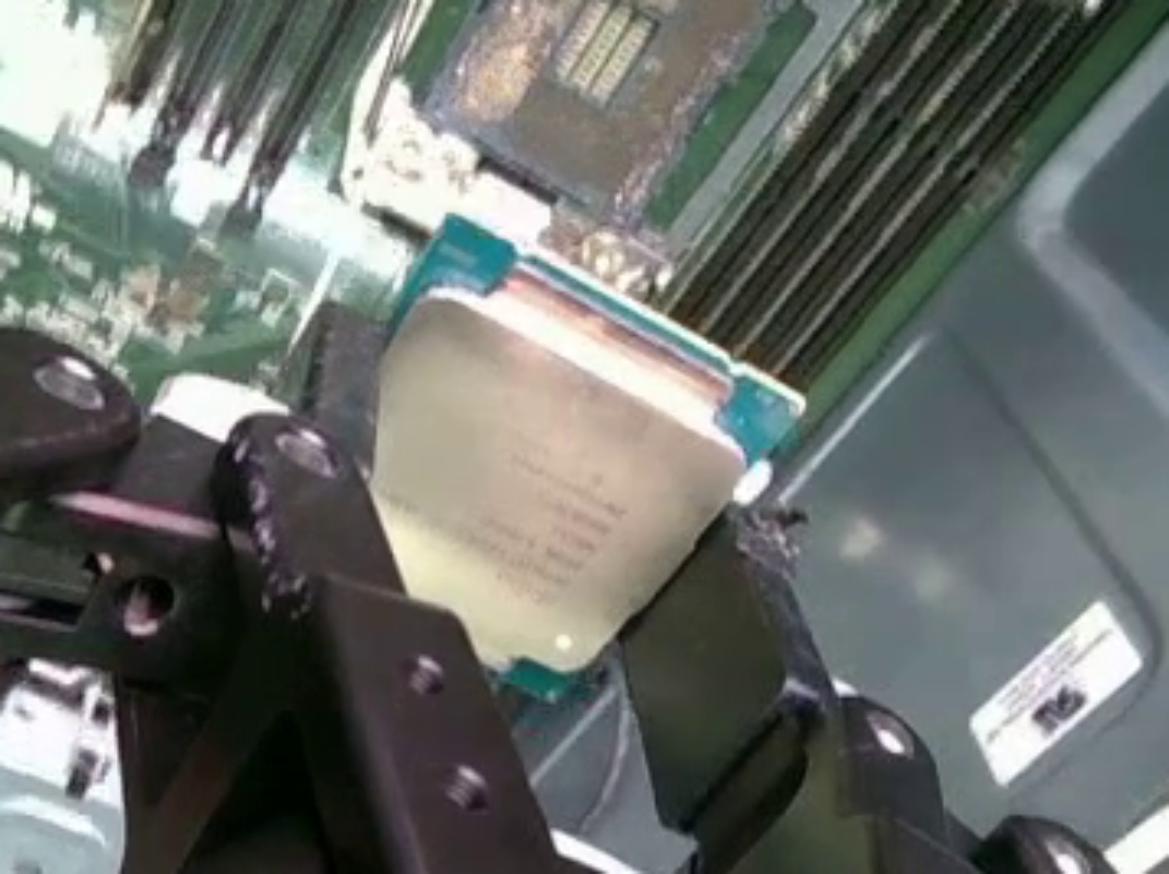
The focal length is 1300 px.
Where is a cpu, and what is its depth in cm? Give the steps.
Location: (561, 505)
Edge pixels: (376, 376), (689, 553)
Apparent span = sqrt((689 - 376)**2 + (553 - 376)**2) = 360 px
Actual span ~ 4.2 cm
Depth = focal length * actual span / apparent span = 1300 * 4.2 / 360 = 15.2 cm
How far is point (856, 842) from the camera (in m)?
0.102
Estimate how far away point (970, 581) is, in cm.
23.3
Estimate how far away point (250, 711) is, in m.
0.093
